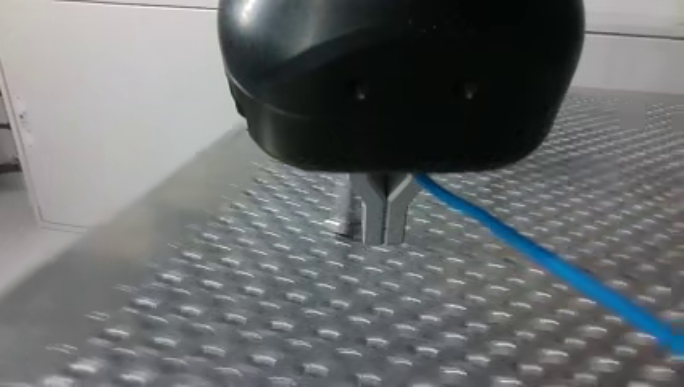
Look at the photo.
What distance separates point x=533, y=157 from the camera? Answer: The depth is 41 cm.
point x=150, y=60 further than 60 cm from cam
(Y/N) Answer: Y
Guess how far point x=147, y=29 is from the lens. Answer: Depth: 121 cm.
